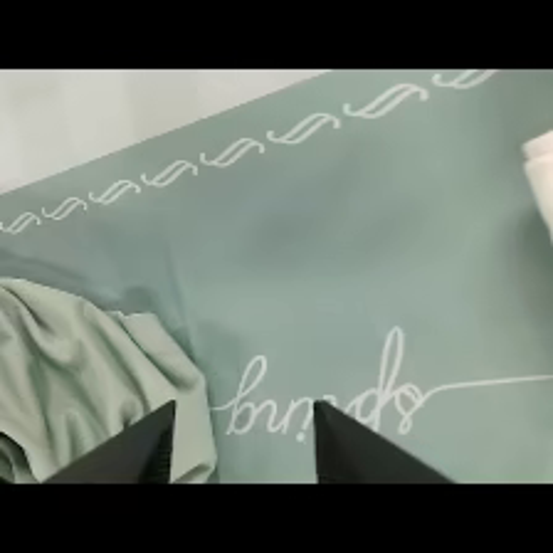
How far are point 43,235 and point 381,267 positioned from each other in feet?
0.632

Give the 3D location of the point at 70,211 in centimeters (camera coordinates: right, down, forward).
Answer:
(-9.3, -5.3, 31.1)

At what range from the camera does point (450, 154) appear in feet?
0.718

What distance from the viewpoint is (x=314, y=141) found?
0.242 meters

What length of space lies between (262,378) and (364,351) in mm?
52

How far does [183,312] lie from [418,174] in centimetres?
12.9

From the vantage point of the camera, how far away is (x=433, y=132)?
0.724ft

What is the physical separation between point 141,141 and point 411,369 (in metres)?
0.169

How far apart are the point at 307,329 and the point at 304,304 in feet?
0.037

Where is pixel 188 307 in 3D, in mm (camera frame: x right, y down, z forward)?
(-26, 0, 284)

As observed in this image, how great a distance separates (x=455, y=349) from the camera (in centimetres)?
22.9

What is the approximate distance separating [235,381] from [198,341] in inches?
1.08

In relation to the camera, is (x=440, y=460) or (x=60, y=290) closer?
(x=440, y=460)

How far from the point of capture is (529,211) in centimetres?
20.9

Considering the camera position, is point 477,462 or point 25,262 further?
point 25,262

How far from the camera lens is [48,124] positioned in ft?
1.012

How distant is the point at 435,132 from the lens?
22.0 cm

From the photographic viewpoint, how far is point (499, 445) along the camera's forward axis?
226mm

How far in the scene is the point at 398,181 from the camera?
229mm

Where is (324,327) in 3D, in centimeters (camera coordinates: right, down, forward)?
(3.8, 0.9, 25.3)
